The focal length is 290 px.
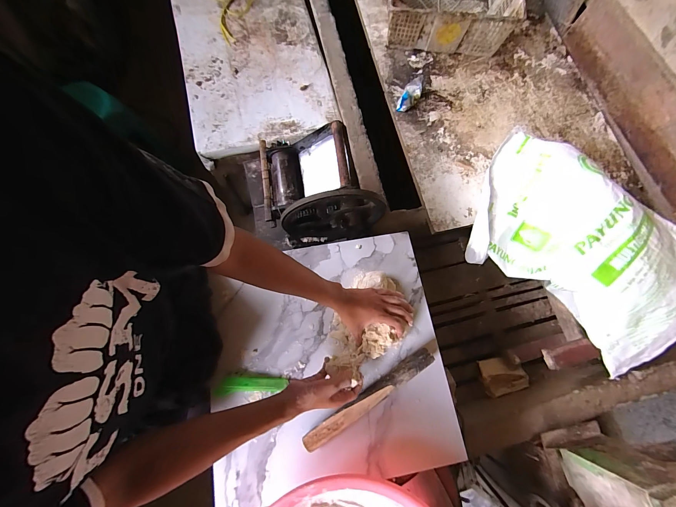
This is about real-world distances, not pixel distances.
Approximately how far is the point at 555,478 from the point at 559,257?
57.1cm

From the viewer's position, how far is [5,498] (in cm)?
19.1

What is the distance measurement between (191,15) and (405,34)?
847mm

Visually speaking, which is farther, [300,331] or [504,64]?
[504,64]

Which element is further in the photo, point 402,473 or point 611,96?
point 611,96

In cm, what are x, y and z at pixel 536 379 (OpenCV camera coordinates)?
(67.7, 42.8, 96.9)

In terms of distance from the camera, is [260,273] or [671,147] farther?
[671,147]

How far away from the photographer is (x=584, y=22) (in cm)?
107.8

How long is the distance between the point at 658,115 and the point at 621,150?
130 millimetres

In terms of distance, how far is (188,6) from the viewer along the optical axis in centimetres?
113.0

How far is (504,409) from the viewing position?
2.711 ft

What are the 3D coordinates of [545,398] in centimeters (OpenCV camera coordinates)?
(59.9, 41.9, 82.4)

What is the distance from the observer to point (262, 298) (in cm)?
64.3

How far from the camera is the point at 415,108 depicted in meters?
1.030

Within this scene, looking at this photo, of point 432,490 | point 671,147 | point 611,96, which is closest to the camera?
point 432,490

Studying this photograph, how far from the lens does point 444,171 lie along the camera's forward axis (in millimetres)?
982

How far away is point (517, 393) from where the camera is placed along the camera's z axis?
0.922 metres

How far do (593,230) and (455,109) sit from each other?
606 millimetres

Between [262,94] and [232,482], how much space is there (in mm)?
1149

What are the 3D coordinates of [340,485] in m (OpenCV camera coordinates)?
(0.003, 0.382, 0.469)

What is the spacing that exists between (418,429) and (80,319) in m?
0.599

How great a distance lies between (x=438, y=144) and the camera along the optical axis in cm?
100.3

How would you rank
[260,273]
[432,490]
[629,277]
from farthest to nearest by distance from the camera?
[629,277] → [432,490] → [260,273]
